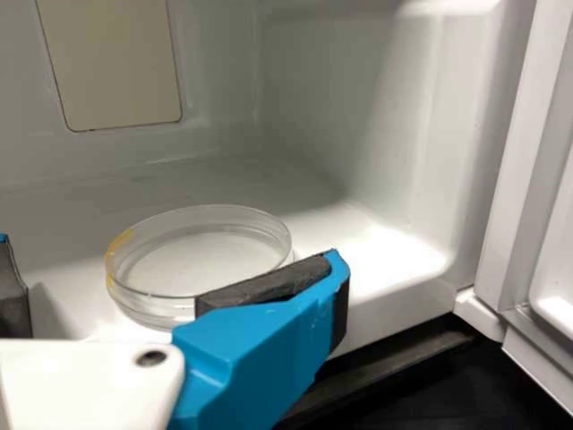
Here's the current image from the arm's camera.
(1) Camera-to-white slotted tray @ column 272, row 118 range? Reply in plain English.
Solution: I can't tell, because I don't see any white slotted tray.
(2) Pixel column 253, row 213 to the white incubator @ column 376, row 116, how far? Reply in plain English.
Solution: That's roughly 9.9 centimeters.
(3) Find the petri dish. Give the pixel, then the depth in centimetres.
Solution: column 202, row 260, 22.9 centimeters
